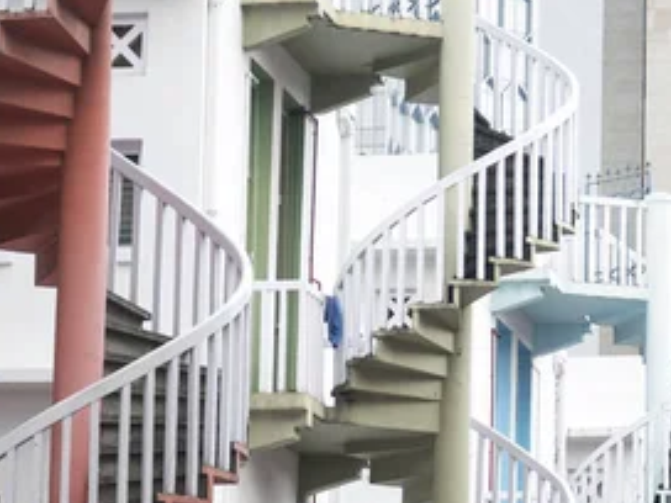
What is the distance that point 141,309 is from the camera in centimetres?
1806

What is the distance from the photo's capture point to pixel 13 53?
1603cm

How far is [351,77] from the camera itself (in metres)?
24.5

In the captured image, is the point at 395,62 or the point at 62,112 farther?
the point at 395,62

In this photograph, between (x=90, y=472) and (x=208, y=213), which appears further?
(x=208, y=213)

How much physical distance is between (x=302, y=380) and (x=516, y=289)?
737cm

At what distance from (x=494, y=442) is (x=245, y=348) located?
7.66m

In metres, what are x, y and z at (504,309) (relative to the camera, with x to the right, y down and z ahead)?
(1.42, 0.49, 29.70)

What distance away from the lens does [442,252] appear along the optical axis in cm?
2333

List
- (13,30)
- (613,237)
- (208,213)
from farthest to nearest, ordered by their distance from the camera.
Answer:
(613,237) > (208,213) > (13,30)

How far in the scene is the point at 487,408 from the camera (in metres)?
29.1

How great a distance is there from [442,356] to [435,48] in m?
2.08

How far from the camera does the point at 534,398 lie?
3164 cm

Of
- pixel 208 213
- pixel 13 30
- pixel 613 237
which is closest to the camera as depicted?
pixel 13 30

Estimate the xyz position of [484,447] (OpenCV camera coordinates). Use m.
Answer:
(1.10, 1.45, 26.19)

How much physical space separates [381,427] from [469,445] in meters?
1.55

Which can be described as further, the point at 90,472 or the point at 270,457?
the point at 270,457

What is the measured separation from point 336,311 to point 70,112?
6.48 metres

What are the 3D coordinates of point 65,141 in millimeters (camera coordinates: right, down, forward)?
(-1267, -514, 16683)

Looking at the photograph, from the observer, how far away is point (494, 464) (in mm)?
25775

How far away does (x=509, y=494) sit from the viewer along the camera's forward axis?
25470 millimetres

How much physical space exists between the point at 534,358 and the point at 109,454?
1540 cm

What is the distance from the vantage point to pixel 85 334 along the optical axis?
16.6 metres
